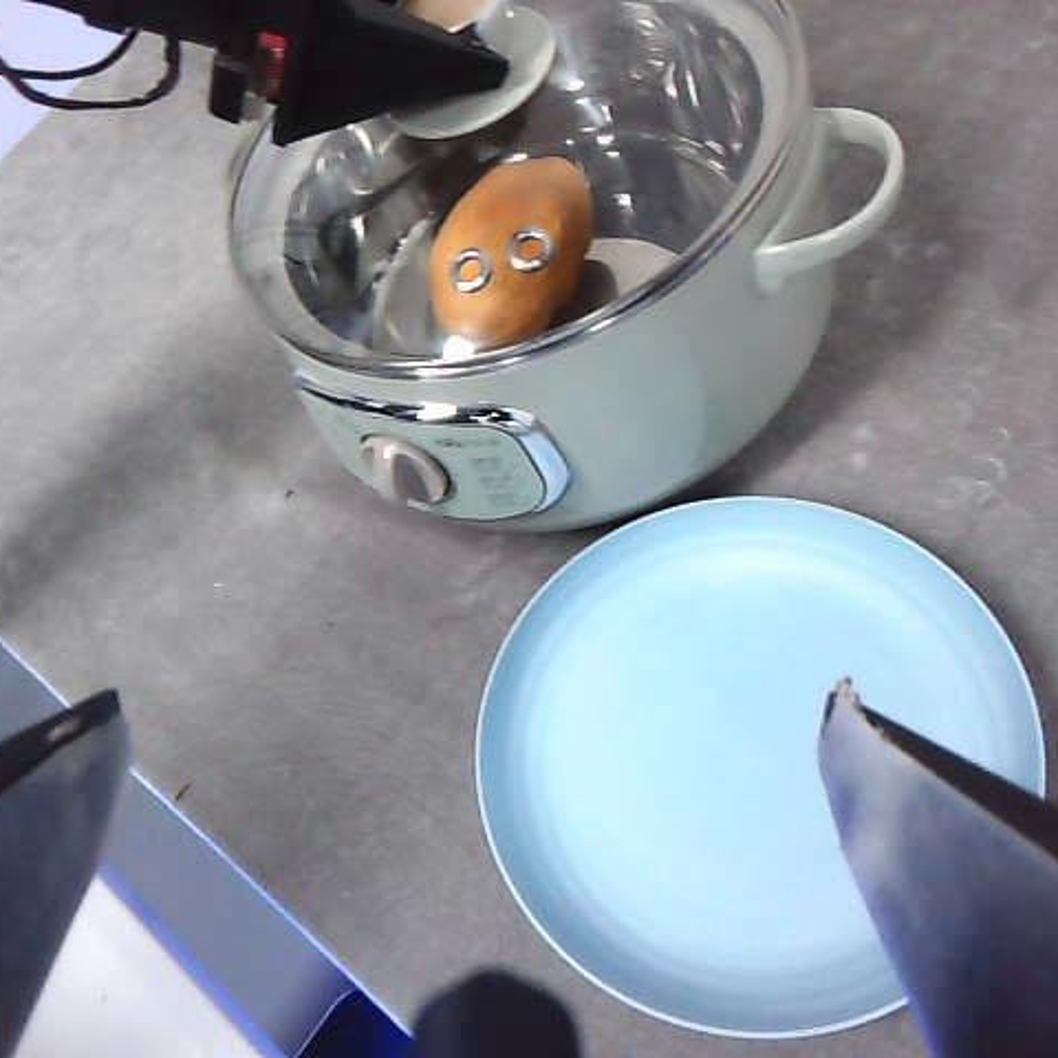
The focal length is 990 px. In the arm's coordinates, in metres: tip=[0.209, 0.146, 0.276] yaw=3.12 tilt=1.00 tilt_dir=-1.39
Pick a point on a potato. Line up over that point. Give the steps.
Potato: pixel (510, 243)
Spot straight below the gripper: (687, 1014)
Gap right in the image ≈ -0.031 m
Gap up in the image ≈ 0.279 m
Image right, in the arm's axes = (cos(yaw), sin(yaw)) = (cos(3.12), sin(3.12)) = (-1.000, 0.022)
Image up, in the arm's axes = (-sin(yaw), cos(yaw)) = (-0.022, -1.000)
Move = gap right × image right + gap up × image up = -0.031 × (-1.000, 0.022) + 0.279 × (-0.022, -1.000) = (0.025, -0.280) m
Target = tip + move = (0.209, 0.146) + (0.025, -0.280) = (0.234, -0.134) m
Length of the move = √(0.025² + (-0.280)²) = 0.281 m
Lined up before moving (within 0.02 m)? 0.281 ≥ 0.02, so no
